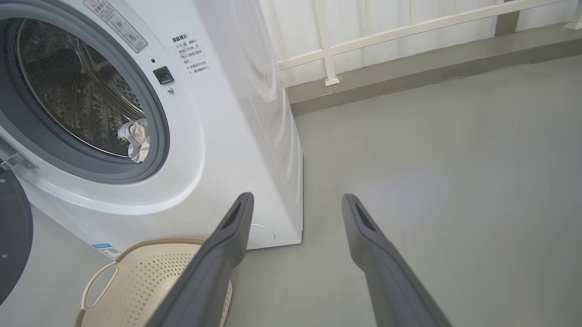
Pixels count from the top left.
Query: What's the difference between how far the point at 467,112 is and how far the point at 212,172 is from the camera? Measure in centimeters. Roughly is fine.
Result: 34
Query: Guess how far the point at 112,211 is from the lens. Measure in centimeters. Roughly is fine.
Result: 48
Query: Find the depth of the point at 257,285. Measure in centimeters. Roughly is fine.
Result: 50
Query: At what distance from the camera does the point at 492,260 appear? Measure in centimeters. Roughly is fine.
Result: 39
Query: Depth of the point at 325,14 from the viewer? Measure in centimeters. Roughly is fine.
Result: 92
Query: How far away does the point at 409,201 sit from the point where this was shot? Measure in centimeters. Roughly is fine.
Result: 54
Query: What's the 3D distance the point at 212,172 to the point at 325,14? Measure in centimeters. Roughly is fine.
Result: 87
